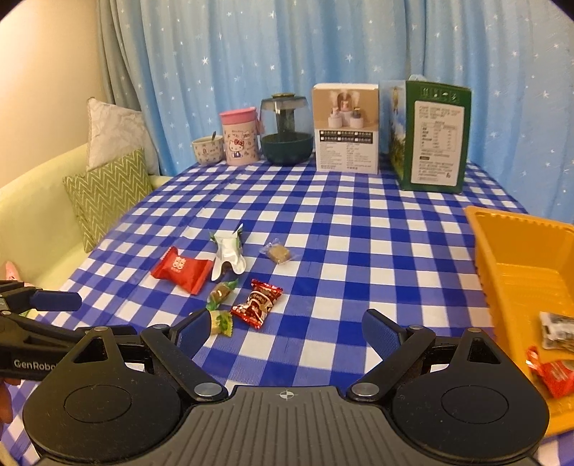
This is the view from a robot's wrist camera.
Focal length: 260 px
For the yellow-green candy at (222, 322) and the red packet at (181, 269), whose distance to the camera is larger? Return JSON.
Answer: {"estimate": "red packet"}
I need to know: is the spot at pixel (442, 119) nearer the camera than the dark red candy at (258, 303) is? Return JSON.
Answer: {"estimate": false}
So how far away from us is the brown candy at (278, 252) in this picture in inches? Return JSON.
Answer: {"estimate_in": 12.8}
